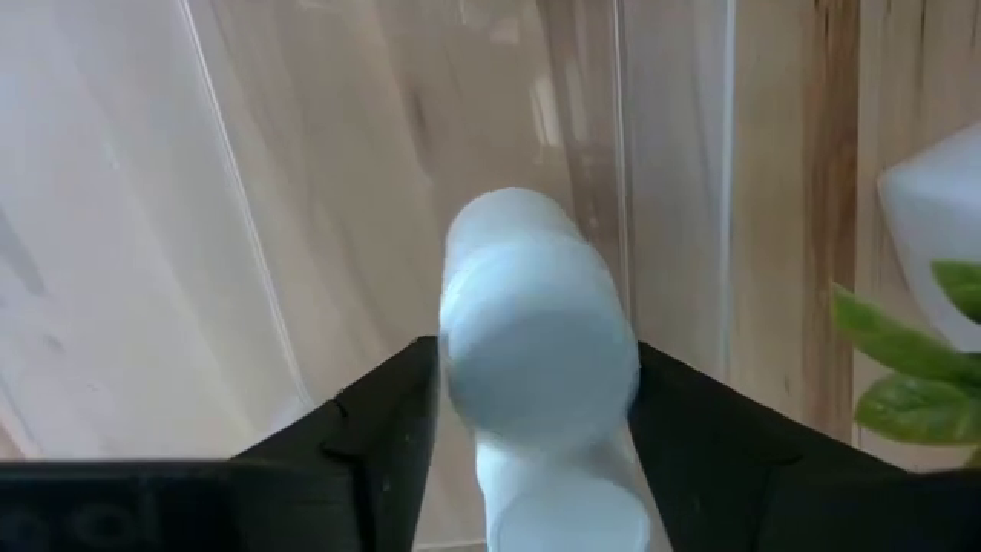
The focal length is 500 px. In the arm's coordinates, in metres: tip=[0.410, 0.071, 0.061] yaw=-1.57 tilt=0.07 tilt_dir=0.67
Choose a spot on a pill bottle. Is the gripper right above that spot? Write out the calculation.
Pill bottle: pixel (535, 345)
Spot straight below the gripper: (539, 367)
Error right in the picture ≈ -0.002 m
Error up in the picture ≈ 0.013 m
Picture right, in the arm's axes = (cos(yaw), sin(yaw)) = (cos(-1.57), sin(-1.57)) = (0.001, -1.000)
Picture up, in the arm's axes = (-sin(yaw), cos(yaw)) = (1.000, 0.001)
Move = error right × picture right + error up × picture up = -0.002 × (0.001, -1.000) + 0.013 × (1.000, 0.001) = (0.013, 0.002) m
Target = tip + move = (0.410, 0.071) + (0.013, 0.002) = (0.423, 0.073) m
Length of the move = √(0.013² + 0.002²) = 0.013 m
Lined up (within 0.02 m)? 0.013 < 0.02, so yes
